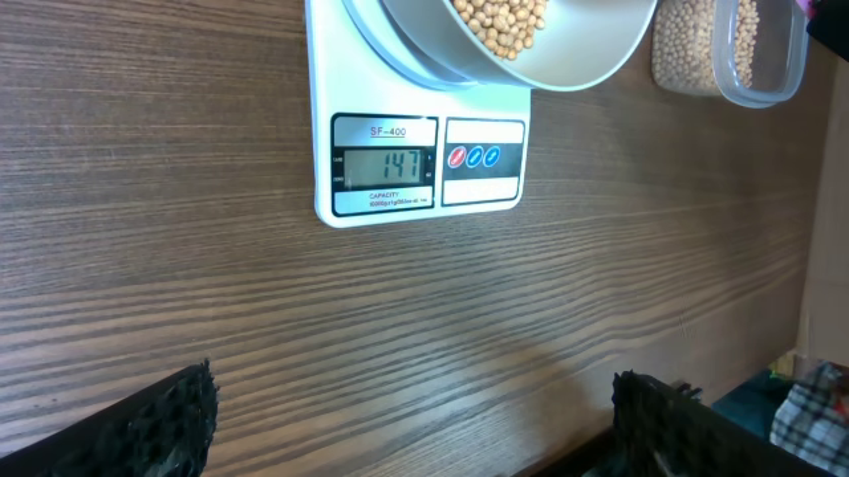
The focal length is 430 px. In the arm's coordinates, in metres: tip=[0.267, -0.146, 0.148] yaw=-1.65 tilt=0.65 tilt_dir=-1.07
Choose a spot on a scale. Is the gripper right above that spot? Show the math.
Scale: at (419, 131)
Going straight down, the gripper lands at: (262, 269)
Gap right in the picture ≈ 0.085 m
Gap up in the picture ≈ 0.077 m
Picture right, in the arm's axes = (cos(yaw), sin(yaw)) = (cos(-1.65), sin(-1.65)) = (-0.079, -0.997)
Picture up, in the arm's axes = (-sin(yaw), cos(yaw)) = (0.997, -0.079)
Move = gap right × picture right + gap up × picture up = 0.085 × (-0.079, -0.997) + 0.077 × (0.997, -0.079) = (0.070, -0.091) m
Target = tip + move = (0.267, -0.146) + (0.070, -0.091) = (0.337, -0.237) m
Length of the move = √(0.070² + (-0.091)²) = 0.115 m
Lined up (within 0.02 m)? 0.115 ≥ 0.02, so no
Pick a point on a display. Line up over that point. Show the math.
Display: at (376, 166)
Going straight down, the gripper lands at: (262, 269)
Gap right in the picture ≈ 0.059 m
Gap up in the picture ≈ 0.057 m
Picture right, in the arm's axes = (cos(yaw), sin(yaw)) = (cos(-1.65), sin(-1.65)) = (-0.079, -0.997)
Picture up, in the arm's axes = (-sin(yaw), cos(yaw)) = (0.997, -0.079)
Move = gap right × picture right + gap up × picture up = 0.059 × (-0.079, -0.997) + 0.057 × (0.997, -0.079) = (0.052, -0.063) m
Target = tip + move = (0.267, -0.146) + (0.052, -0.063) = (0.319, -0.209) m
Length of the move = √(0.052² + (-0.063)²) = 0.082 m
Lined up already (within 0.02 m)? 0.082 ≥ 0.02, so no
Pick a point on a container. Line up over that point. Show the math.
Container: at (730, 45)
Going straight down, the gripper lands at: (262, 269)
Gap right in the picture ≈ 0.341 m
Gap up in the picture ≈ 0.160 m
Picture right, in the arm's axes = (cos(yaw), sin(yaw)) = (cos(-1.65), sin(-1.65)) = (-0.079, -0.997)
Picture up, in the arm's axes = (-sin(yaw), cos(yaw)) = (0.997, -0.079)
Move = gap right × picture right + gap up × picture up = 0.341 × (-0.079, -0.997) + 0.160 × (0.997, -0.079) = (0.133, -0.353) m
Target = tip + move = (0.267, -0.146) + (0.133, -0.353) = (0.400, -0.499) m
Length of the move = √(0.133² + (-0.353)²) = 0.377 m
Lined up already (within 0.02 m)? 0.377 ≥ 0.02, so no
